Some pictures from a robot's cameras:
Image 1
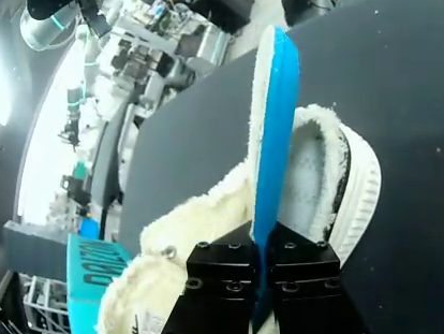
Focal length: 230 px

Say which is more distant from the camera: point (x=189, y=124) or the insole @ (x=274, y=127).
Point (x=189, y=124).
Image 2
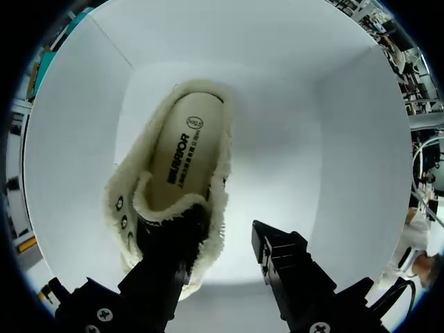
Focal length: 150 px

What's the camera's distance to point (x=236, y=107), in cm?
16.6 cm.
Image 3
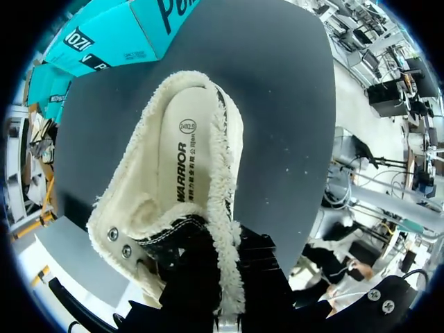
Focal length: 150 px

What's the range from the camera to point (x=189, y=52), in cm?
19.5 cm.
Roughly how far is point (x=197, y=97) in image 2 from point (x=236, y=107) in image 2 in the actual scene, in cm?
5.8 cm.
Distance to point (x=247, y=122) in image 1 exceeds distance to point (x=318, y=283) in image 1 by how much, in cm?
18.0 cm.
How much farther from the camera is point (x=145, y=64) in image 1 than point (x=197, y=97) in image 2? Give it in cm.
347.4 cm.
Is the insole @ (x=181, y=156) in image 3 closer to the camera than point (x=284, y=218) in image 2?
Yes.
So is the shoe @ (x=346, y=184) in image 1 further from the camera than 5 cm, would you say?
Yes.
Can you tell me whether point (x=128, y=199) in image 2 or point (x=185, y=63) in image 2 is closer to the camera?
Point (x=128, y=199) in image 2.
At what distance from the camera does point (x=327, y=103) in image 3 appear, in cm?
23.2 cm.
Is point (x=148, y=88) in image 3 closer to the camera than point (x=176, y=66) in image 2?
No.
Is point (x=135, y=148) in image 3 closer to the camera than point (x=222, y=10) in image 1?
Yes.
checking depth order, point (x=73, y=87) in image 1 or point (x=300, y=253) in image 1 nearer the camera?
Point (x=300, y=253) in image 1.
